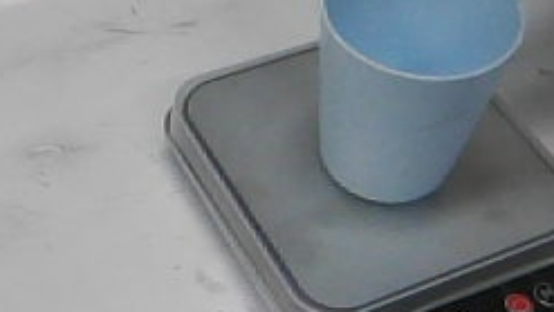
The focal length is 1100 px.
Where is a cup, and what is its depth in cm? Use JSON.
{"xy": [422, 23], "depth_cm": 45.0}
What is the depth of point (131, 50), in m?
0.567
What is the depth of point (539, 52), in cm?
58.2
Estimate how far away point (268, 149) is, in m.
0.476
